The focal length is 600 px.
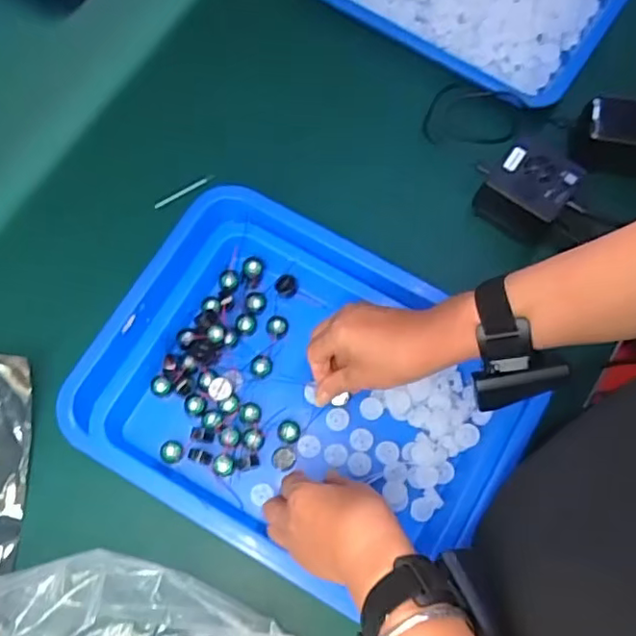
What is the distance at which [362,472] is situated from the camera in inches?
21.00

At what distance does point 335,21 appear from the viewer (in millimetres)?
742

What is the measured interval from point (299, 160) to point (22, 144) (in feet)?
1.097

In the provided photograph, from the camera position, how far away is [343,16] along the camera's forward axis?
0.738m

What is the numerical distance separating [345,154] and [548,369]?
0.360m

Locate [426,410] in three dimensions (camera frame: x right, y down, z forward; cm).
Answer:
(9.8, 8.8, 55.4)

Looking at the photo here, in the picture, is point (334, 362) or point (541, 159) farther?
point (541, 159)

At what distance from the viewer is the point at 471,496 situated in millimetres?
507

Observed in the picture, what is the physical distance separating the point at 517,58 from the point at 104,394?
0.561 m

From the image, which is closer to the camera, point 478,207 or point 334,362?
point 334,362

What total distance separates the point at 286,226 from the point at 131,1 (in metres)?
0.374

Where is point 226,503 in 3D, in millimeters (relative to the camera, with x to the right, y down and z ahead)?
(-82, 168, 511)

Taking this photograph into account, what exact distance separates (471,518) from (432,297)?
0.206m

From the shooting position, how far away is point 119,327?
0.556 m

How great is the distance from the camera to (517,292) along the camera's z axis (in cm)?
44.4

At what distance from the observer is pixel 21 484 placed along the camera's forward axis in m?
0.515

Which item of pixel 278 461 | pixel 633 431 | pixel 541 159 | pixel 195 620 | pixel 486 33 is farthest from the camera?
pixel 486 33

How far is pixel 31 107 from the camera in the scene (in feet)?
2.349

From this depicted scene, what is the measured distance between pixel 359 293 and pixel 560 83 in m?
0.329

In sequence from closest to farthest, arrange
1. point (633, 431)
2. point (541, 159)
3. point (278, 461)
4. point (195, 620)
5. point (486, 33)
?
point (633, 431)
point (195, 620)
point (278, 461)
point (541, 159)
point (486, 33)

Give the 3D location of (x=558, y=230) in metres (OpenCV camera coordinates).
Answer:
(0.245, -0.084, 0.665)

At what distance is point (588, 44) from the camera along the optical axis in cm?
72.8

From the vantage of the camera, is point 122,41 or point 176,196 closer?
point 176,196
